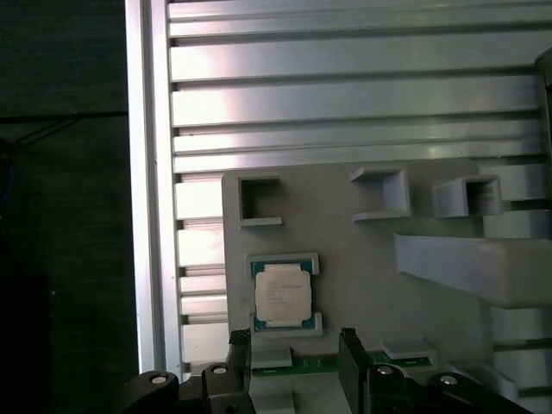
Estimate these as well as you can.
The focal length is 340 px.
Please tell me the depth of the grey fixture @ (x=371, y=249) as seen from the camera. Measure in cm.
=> 28.5 cm
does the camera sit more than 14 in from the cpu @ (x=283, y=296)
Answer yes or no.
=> no
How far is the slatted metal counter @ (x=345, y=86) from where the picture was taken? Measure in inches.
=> 11.7 in
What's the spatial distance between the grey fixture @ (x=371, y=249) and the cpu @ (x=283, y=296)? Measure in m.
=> 0.083 m
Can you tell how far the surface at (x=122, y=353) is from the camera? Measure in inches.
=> 43.4 in
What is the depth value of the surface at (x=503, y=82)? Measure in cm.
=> 29.8 cm
